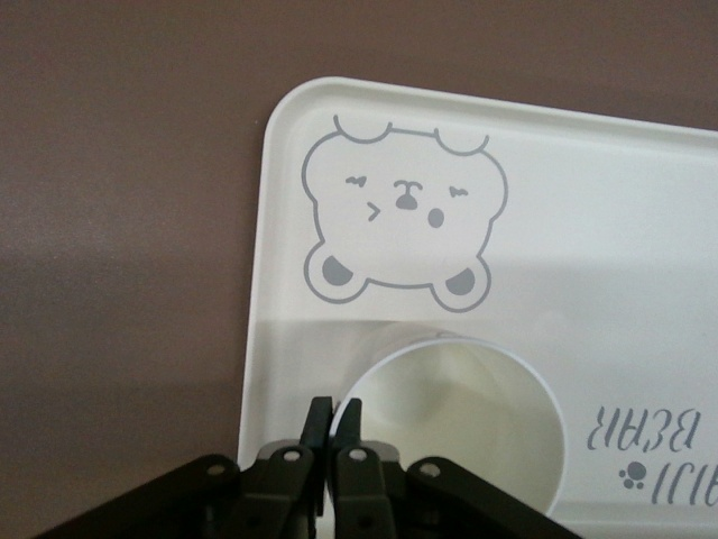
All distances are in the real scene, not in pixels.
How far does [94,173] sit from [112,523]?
0.163 meters

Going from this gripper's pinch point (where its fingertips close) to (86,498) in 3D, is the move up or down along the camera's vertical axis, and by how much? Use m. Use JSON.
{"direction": "down", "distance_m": 0.042}

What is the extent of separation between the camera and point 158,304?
204 millimetres

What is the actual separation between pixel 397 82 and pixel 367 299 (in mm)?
109

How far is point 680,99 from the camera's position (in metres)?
0.235

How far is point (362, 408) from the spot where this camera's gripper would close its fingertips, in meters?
0.049

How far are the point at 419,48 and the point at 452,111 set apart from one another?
0.036m

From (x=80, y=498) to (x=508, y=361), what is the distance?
20.5 cm

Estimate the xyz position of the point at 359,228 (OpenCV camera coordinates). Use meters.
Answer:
(-0.001, -0.022, 0.213)

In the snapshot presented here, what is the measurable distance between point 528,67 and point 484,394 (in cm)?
16.7

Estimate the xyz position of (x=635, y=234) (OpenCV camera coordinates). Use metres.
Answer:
(0.146, -0.022, 0.231)

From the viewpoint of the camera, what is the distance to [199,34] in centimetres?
20.4

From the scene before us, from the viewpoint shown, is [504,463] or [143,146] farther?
[143,146]

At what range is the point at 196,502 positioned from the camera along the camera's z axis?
0.332ft

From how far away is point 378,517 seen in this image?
87mm

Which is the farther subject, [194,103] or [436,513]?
[194,103]

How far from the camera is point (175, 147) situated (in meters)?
0.204

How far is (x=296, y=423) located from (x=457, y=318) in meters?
0.095

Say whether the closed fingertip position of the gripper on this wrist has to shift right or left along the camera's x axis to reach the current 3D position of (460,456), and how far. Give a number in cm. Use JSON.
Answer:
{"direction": "right", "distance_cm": 5.6}

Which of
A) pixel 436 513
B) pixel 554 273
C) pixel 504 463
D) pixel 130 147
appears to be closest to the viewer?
pixel 436 513

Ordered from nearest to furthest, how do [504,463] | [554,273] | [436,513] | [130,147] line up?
[436,513]
[504,463]
[130,147]
[554,273]

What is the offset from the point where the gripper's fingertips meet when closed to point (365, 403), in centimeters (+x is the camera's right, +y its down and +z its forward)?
(1.2, 0.1, 4.8)

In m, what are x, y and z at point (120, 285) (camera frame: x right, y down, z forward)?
(-0.113, 0.005, 0.202)

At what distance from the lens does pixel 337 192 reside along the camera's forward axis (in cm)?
21.1

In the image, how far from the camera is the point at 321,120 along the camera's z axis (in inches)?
8.20

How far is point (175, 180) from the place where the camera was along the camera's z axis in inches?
8.03
